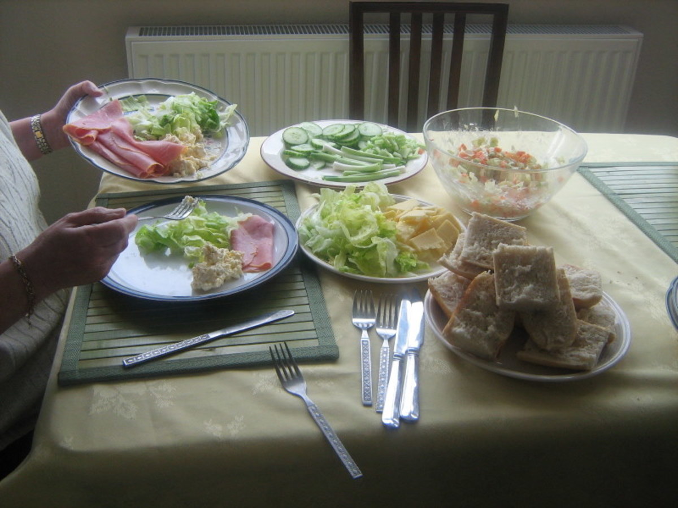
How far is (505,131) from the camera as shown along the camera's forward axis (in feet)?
5.56

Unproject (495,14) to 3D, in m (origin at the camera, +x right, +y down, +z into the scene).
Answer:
(0.56, -0.85, 2.29)

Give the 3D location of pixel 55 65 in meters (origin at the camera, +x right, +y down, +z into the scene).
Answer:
(-1.16, -0.77, 2.65)

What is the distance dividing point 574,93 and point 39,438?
108 inches

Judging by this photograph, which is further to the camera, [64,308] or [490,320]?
[64,308]

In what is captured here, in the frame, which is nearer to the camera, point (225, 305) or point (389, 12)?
point (225, 305)

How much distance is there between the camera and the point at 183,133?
1607 millimetres

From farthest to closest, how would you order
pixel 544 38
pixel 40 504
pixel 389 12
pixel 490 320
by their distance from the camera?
pixel 544 38 → pixel 389 12 → pixel 490 320 → pixel 40 504

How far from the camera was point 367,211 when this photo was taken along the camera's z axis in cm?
129

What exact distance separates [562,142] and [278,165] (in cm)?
71

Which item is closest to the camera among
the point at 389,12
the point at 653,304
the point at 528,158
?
the point at 653,304

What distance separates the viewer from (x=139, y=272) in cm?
120

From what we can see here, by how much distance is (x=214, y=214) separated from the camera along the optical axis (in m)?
1.34

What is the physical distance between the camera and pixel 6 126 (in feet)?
4.64

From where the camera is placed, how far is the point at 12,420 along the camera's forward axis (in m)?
1.11

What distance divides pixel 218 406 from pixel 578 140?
1081 mm

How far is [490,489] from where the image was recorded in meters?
0.93

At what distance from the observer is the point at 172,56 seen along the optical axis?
8.42 ft

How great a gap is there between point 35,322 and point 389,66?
1607mm

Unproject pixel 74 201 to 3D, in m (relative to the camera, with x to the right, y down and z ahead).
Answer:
(-1.20, -0.24, 2.93)

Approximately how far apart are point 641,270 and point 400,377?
0.61 meters

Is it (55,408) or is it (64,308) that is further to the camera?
(64,308)

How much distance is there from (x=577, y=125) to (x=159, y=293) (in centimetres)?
247
